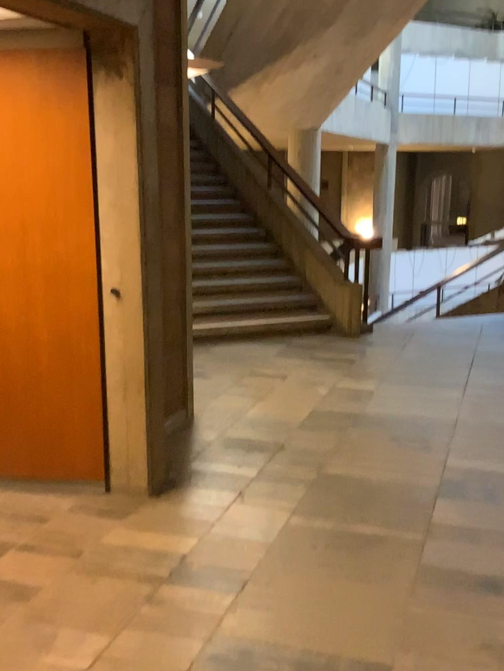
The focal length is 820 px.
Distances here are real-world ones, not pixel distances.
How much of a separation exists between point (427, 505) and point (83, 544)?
159 centimetres

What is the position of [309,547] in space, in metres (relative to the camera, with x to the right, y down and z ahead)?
(0.24, 0.89, 3.41)

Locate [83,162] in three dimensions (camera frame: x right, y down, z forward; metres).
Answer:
(-0.74, -0.76, 3.62)

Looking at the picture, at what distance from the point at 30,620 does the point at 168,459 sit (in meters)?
1.28

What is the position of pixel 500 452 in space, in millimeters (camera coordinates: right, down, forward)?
(1389, 656, 4563)

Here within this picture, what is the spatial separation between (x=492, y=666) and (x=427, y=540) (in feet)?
3.06

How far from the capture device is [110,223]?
3.66 m

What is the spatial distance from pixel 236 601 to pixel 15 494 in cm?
147

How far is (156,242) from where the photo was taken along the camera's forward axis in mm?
3765

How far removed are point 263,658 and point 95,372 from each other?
1.64 m

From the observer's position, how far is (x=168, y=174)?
3789 mm

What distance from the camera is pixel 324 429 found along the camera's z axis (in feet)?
16.3

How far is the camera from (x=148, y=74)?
367cm

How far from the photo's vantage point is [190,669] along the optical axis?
254cm

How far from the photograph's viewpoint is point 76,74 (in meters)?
3.56

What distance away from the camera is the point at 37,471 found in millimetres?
3937

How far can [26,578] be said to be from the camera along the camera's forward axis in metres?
3.14
